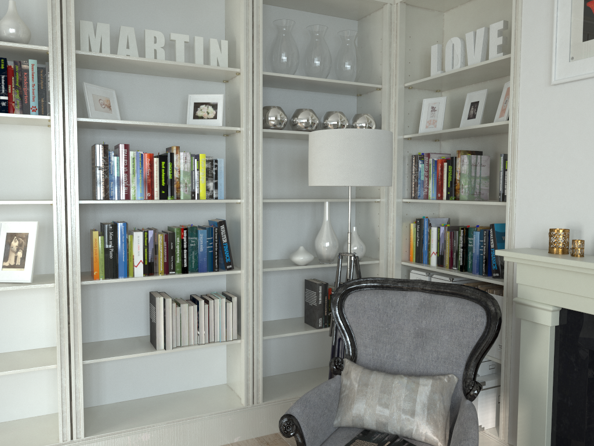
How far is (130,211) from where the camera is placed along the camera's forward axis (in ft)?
9.82

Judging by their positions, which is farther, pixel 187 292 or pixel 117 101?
pixel 187 292

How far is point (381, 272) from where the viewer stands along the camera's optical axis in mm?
3382

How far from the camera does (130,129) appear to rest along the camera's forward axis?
2881 millimetres

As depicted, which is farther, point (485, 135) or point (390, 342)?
point (485, 135)

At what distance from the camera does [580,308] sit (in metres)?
2.03

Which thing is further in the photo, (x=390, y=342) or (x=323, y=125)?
(x=323, y=125)

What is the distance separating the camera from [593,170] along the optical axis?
7.00ft

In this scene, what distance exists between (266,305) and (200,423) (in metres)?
0.86

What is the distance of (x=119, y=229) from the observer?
2687 millimetres

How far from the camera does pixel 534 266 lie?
220 centimetres

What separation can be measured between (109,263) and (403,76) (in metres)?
2.10

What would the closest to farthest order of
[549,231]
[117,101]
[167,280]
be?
[549,231]
[117,101]
[167,280]

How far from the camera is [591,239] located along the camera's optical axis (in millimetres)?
2151

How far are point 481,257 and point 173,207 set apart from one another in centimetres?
181

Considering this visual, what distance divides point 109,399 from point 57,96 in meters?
1.72

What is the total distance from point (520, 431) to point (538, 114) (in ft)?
4.73

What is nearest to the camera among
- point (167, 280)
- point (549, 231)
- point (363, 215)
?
point (549, 231)

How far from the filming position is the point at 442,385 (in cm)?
215

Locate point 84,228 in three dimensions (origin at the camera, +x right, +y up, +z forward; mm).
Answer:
(-1194, -31, 2888)

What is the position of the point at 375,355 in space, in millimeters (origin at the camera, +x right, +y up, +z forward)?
(361, -613, 2380)

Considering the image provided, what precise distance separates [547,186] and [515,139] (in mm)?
288

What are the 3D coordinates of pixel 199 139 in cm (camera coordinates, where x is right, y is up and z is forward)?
(-60, 51, 315)
